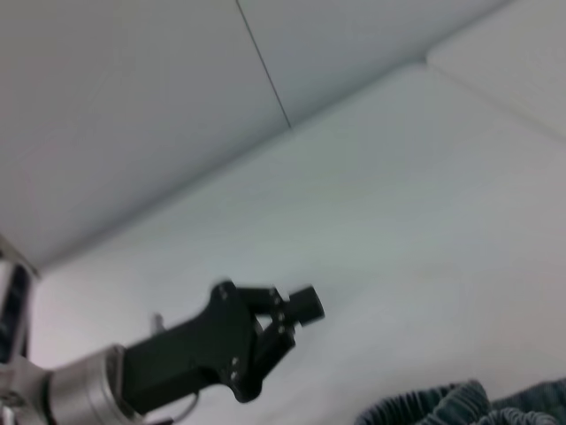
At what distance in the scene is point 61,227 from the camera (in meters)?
0.707

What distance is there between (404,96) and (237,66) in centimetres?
22.7

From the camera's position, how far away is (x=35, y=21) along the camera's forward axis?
565 millimetres

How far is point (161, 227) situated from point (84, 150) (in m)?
0.138

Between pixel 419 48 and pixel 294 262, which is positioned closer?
pixel 294 262

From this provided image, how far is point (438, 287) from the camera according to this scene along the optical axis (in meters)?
0.467

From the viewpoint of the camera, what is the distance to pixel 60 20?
573 millimetres

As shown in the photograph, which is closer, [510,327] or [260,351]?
[260,351]

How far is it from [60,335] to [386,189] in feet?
1.355

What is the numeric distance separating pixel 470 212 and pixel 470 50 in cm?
32.9

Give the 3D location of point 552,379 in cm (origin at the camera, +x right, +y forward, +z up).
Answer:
(18.0, 37.0, -11.3)

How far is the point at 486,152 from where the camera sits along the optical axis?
22.53 inches

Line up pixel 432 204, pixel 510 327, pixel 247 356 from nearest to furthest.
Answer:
pixel 247 356
pixel 510 327
pixel 432 204

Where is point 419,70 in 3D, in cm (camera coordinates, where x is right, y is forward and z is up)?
(18.5, 76.0, 20.2)

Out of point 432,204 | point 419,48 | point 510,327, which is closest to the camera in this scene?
point 510,327

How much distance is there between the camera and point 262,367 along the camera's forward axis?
1.065 feet

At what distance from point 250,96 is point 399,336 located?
385 mm

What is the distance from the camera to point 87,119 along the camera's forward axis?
2.102 ft

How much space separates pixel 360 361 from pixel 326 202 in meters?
0.223

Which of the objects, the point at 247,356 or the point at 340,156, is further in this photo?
the point at 340,156

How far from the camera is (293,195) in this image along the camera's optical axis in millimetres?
655

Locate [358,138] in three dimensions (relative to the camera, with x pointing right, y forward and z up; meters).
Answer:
(0.090, 0.690, 0.097)

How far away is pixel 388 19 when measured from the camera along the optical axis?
0.706m
